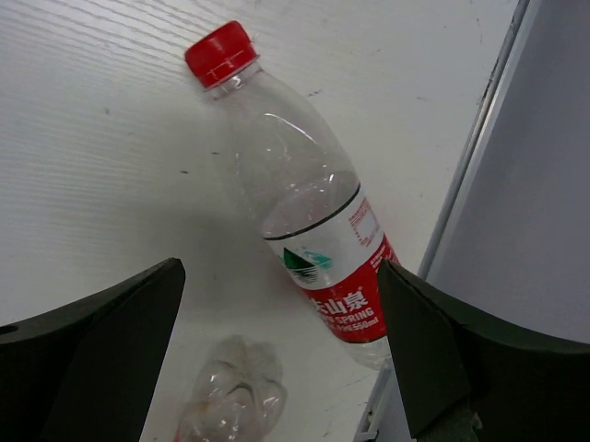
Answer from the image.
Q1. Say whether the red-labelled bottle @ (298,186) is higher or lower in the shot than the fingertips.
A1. higher

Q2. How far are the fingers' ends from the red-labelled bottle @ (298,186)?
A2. 0.053 m

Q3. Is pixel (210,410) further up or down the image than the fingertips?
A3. down

